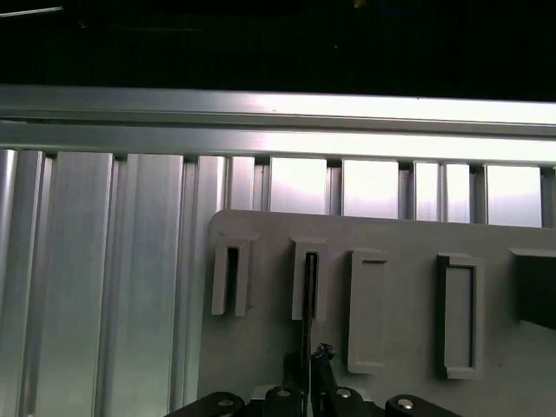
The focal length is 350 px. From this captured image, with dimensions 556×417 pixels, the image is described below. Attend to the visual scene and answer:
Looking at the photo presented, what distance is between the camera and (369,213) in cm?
18.6

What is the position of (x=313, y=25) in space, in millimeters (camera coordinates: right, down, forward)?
(99, -510, 929)

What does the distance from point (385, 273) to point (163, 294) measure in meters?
0.115

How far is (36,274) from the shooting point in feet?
0.600

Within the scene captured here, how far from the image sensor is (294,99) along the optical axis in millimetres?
188

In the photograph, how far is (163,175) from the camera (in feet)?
0.611

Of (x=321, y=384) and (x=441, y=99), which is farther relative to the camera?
(x=441, y=99)

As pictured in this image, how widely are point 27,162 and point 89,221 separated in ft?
0.159

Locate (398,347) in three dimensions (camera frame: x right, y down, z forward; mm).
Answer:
(62, 69, 176)

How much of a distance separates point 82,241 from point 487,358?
0.222 metres

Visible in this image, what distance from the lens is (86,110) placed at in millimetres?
187

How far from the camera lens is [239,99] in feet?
0.616

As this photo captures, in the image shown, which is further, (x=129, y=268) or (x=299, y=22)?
(x=299, y=22)

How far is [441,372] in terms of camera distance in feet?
0.570

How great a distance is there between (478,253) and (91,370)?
213 mm

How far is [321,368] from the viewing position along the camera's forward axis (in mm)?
132

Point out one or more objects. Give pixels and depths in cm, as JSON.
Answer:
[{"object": "ram", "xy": [310, 296], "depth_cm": 15.1}]

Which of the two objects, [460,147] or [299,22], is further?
[299,22]
